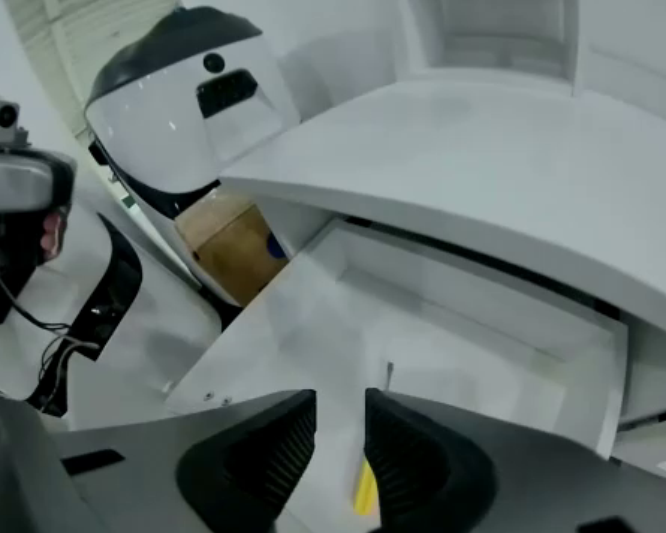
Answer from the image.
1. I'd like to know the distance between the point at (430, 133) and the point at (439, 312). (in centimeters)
A string stretched from the point at (430, 133) to the point at (439, 312) would measure 19.6 centimeters.
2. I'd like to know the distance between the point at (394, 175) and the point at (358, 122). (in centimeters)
A string stretched from the point at (394, 175) to the point at (358, 122) would measure 12.5 centimeters.
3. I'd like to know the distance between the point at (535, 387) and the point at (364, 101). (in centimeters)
A string stretched from the point at (535, 387) to the point at (364, 101) would measure 39.4 centimeters.
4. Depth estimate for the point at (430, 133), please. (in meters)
The point at (430, 133) is at a depth of 0.137 meters.
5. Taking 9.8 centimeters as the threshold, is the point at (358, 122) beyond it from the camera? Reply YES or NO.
YES
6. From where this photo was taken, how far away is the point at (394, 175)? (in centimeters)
From the viewpoint of this photo, the point at (394, 175) is 10.9 centimeters away.
